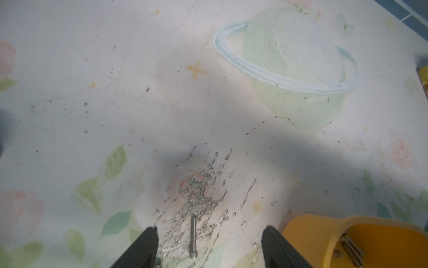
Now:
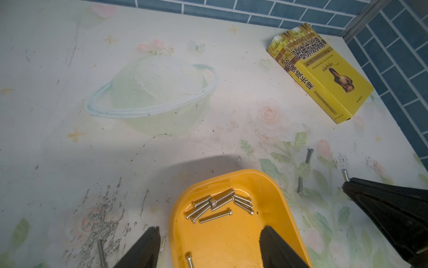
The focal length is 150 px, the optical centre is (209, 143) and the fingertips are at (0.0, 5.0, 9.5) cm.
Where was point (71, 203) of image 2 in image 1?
[174, 153]
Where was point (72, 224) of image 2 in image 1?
[169, 181]
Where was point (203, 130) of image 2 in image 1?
[328, 136]
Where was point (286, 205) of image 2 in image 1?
out of view
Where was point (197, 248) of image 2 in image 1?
out of view
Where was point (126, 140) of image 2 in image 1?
[246, 105]
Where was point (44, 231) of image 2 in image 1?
[140, 173]
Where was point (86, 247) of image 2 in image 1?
[178, 216]
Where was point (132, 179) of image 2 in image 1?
[242, 157]
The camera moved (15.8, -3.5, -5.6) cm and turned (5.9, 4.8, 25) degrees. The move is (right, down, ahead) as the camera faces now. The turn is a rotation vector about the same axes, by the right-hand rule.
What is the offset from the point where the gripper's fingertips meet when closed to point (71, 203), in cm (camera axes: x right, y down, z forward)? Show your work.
Match in image 1: (174, 153)
Lens distortion: small
Without the rotation = (174, 153) rotated by (-5.9, -4.8, -25) degrees = (171, 186)
Disparity in x = 171 − 71 = 100 px
Pixels from centre = 171 − 209 = -38 px
Depth = (focal length × move right − pixels from centre × move ahead) ÷ disparity = (150 × 15.8 − (-38) × (-5.6)) ÷ 100 = (2370 − 212.8) ÷ 100 = 2157.2 ÷ 100 = 21.6 cm
Right of the camera ≈ -19.9 cm
Down from the camera ≈ 8.0 cm
Offset = (right, down, depth) − fingertips = (-19.9, 8.0, 21.6) − (0.0, 5.0, 9.5) = (-19.9, 3.0, 12.1) cm
If I closed now, would that point be between the fingertips? no
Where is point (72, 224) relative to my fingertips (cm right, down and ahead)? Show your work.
Match in image 1: (169, 181)
Lens distortion: small
Without the rotation = (169, 181) rotated by (-5.9, -4.8, -25) degrees = (178, 216)
Disparity in x = 178 − 72 = 106 px
Pixels from centre = 178 − 209 = -31 px
Depth = (focal length × move right − pixels from centre × move ahead) ÷ disparity = (150 × 15.8 − (-31) × (-5.6)) ÷ 106 = (2370 − 173.6) ÷ 106 = 2196.4 ÷ 106 = 20.7 cm
Right of the camera ≈ -19.0 cm
Down from the camera ≈ 10.4 cm
Offset = (right, down, depth) − fingertips = (-19.0, 10.4, 20.7) − (0.0, 5.0, 9.5) = (-19.0, 5.4, 11.2) cm
If I closed now, would that point be between the fingertips? no
